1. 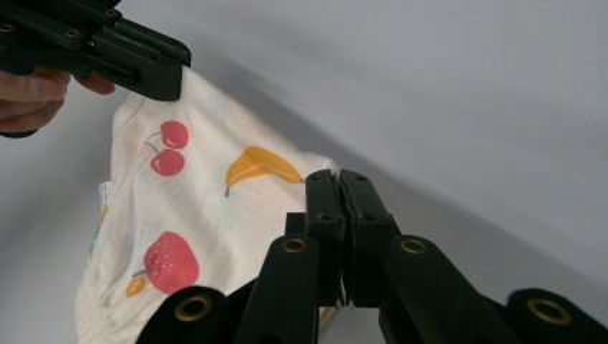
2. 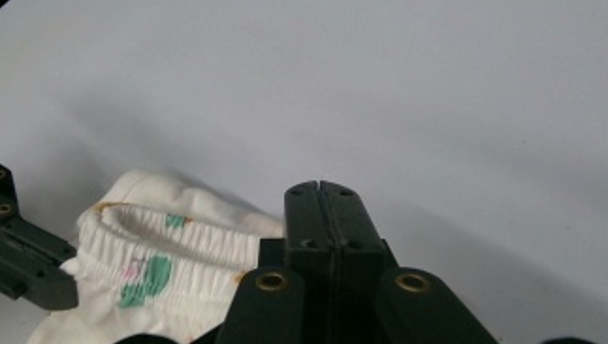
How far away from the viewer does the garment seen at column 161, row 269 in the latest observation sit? 15.2 cm
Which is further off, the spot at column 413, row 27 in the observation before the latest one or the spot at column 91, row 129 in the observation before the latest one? The spot at column 91, row 129 in the observation before the latest one
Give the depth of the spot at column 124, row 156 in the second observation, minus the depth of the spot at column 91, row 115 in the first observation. -5.9 cm
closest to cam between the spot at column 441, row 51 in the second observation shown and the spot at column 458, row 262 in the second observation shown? The spot at column 458, row 262 in the second observation shown
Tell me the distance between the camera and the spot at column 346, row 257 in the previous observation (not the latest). 7.7 cm
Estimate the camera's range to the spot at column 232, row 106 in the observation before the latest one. 14.8 cm
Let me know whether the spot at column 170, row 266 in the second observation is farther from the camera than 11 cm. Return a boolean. True
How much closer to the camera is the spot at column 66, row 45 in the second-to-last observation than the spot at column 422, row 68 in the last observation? 6.8 cm
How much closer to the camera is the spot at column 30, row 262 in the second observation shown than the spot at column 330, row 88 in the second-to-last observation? 4.9 cm
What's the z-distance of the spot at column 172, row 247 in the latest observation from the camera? 16.1 cm
